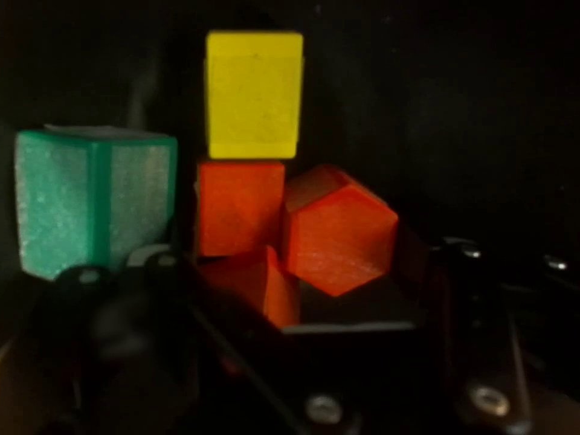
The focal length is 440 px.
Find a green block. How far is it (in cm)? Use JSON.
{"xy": [57, 199], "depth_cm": 12.5}
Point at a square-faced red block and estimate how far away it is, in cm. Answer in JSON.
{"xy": [241, 208], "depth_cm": 14.6}
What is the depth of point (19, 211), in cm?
13.5
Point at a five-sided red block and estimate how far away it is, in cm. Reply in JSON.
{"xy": [341, 241], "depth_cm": 14.3}
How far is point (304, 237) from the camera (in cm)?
14.2
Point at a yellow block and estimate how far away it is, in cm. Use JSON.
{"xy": [255, 97], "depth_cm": 13.0}
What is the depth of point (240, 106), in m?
0.13
